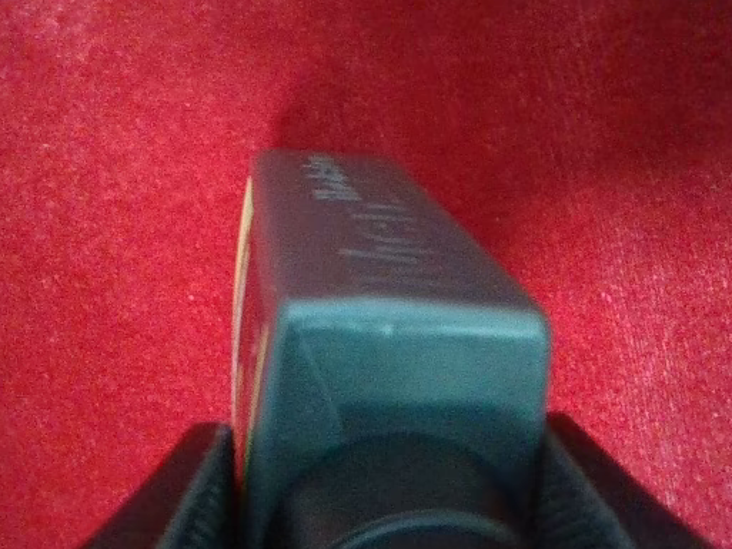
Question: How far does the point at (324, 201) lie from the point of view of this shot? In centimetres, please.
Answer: About 14.9 centimetres

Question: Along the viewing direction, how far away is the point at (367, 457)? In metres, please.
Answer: About 0.099 metres

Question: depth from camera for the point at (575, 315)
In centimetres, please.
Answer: About 19.4 centimetres

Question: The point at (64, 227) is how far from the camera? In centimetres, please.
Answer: About 21.6 centimetres

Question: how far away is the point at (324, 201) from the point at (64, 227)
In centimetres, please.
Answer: About 9.6 centimetres

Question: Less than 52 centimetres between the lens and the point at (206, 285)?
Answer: Yes

